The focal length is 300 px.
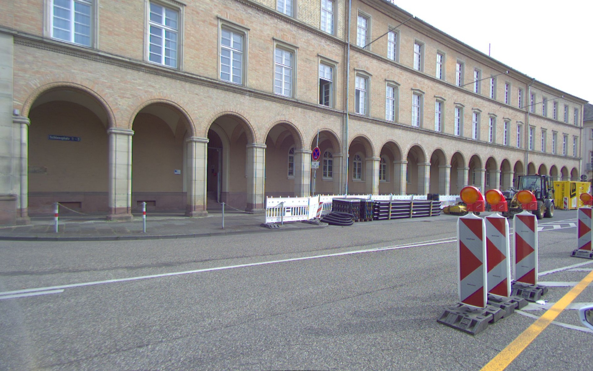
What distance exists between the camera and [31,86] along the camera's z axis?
10.1m

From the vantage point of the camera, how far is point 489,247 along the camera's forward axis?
4.12 m

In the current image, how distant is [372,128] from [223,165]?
1027 cm

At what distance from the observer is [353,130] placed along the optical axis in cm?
1965

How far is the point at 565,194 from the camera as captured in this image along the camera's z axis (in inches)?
1146

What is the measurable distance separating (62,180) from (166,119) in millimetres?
5162

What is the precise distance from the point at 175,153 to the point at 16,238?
869cm

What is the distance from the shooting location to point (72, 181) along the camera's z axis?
1332cm

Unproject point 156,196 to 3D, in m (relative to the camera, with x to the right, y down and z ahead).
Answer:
(-7.20, 0.42, 15.42)

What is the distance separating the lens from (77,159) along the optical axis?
44.1 ft

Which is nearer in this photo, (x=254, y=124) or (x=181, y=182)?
(x=254, y=124)

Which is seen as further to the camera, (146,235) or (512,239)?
(146,235)

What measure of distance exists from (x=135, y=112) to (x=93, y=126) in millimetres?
1911

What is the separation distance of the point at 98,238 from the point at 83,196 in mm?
6890

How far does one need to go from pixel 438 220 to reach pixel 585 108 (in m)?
59.3

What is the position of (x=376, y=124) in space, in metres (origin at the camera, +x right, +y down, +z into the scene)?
(5.39, -4.19, 20.98)

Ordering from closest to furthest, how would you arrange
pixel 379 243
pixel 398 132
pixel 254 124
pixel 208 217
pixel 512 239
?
pixel 512 239 < pixel 379 243 < pixel 208 217 < pixel 254 124 < pixel 398 132

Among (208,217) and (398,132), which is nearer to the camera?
(208,217)

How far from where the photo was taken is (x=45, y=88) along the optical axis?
34.9 feet

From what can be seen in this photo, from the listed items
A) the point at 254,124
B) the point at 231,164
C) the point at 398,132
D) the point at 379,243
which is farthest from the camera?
the point at 398,132

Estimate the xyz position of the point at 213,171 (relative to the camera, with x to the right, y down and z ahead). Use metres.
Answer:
(-5.18, -0.93, 18.46)

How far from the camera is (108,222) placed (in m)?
10.5

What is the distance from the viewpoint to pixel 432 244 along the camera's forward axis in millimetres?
8522
